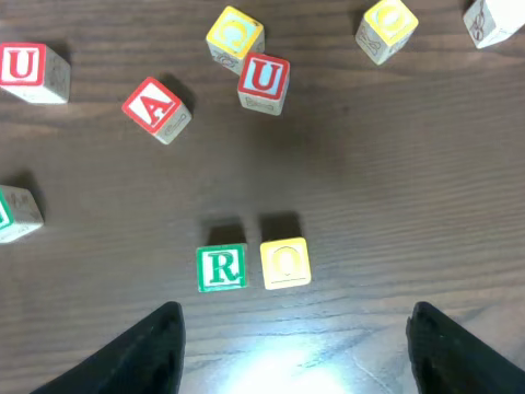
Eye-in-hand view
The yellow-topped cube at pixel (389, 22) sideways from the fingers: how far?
From here, 0.068 m right.
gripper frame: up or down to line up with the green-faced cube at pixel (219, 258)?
Move down.
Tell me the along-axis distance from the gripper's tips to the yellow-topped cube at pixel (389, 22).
0.205 m ahead.
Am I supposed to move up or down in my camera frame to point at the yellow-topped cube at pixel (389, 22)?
The answer is up.
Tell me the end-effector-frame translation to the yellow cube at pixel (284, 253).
Move the gripper 0.005 m left, 0.060 m down and 0.118 m forward.
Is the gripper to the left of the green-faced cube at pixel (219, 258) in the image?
No.
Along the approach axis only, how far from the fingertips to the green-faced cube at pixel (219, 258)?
Around 0.115 m to go.
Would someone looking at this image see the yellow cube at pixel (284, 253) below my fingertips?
No.
